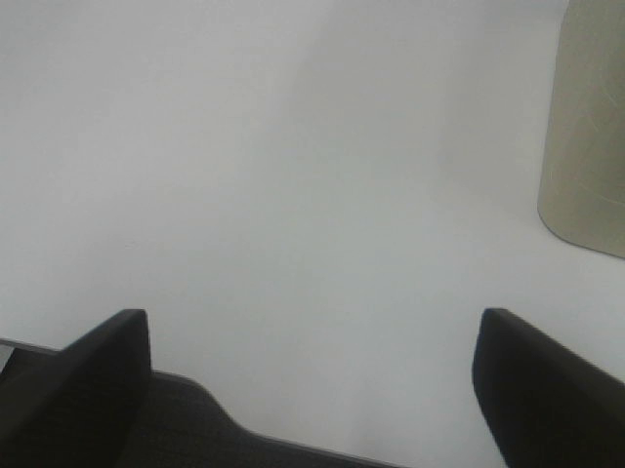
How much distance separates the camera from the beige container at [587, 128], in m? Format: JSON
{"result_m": 0.333}
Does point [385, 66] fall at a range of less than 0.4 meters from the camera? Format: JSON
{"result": false}
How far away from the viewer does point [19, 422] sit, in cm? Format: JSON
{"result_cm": 7.0}
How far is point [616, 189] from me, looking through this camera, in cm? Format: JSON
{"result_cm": 33.2}
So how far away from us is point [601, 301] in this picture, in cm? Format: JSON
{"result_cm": 36.9}
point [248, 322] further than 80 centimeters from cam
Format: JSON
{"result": false}
